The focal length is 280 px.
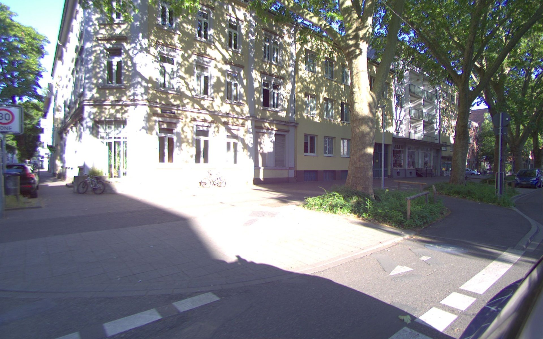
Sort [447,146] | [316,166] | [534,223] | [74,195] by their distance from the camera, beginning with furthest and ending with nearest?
[447,146], [316,166], [74,195], [534,223]

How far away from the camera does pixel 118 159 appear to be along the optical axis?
643 inches

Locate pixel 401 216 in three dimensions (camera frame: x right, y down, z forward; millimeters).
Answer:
(3675, 1326, 7734)

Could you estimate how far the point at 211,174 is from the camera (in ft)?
59.5

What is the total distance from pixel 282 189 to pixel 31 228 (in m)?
12.0

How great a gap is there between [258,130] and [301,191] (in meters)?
6.71

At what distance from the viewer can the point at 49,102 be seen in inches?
1840

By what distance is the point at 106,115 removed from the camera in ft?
50.9

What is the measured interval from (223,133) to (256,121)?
298cm

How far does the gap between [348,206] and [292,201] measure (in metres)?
2.83

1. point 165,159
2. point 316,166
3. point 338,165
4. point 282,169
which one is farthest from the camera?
point 338,165

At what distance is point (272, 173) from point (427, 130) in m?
32.1

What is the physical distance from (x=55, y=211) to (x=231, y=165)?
11.4 meters

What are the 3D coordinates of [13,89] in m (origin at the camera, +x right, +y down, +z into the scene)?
(-20.23, -5.91, 22.33)

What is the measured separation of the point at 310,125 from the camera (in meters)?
24.2

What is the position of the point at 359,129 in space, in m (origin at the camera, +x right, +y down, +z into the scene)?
(3.42, -1.32, 10.45)

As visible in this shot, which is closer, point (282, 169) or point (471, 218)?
point (471, 218)

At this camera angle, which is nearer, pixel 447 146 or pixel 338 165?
pixel 338 165

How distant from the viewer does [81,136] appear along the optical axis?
58.3ft

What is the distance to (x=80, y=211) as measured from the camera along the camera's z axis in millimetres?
8920

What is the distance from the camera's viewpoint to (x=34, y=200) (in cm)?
1092

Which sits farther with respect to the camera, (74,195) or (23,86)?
(23,86)

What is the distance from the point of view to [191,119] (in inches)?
682
